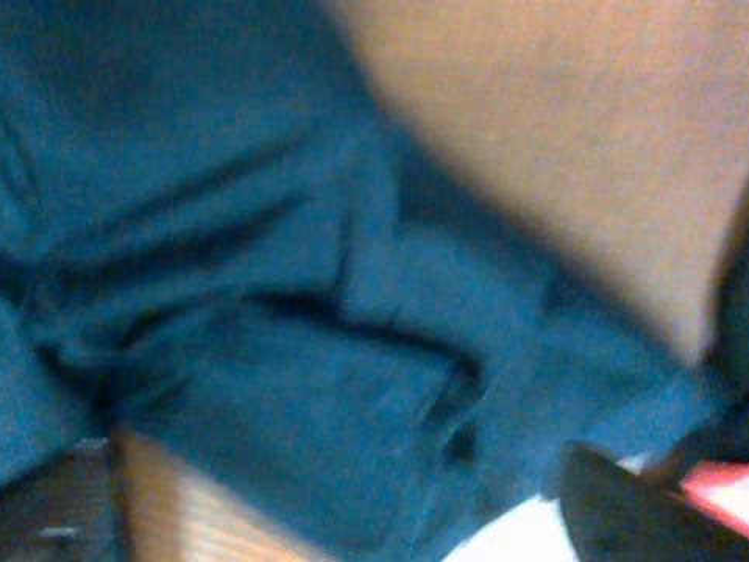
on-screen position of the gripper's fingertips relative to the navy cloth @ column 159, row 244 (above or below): below
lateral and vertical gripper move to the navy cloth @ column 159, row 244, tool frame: 90 mm left, 21 mm down
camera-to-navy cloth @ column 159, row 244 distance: 263 mm
